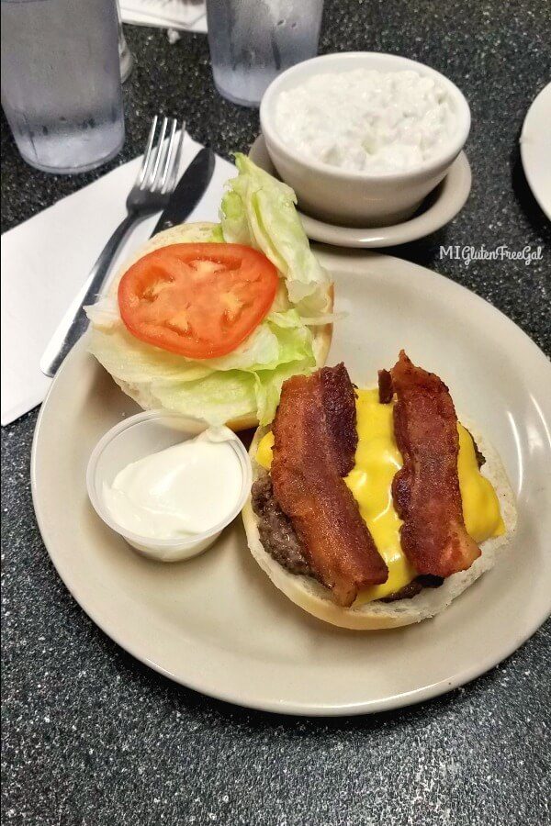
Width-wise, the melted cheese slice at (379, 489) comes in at 8.9 centimeters.
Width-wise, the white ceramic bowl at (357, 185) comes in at 9.3 centimeters.
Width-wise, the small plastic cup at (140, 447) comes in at 7.1 centimeters.
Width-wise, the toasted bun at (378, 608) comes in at 10.2 centimeters.
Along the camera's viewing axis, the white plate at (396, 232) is 46.1 centimeters out.
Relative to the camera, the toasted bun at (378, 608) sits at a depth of 39.7 centimeters.
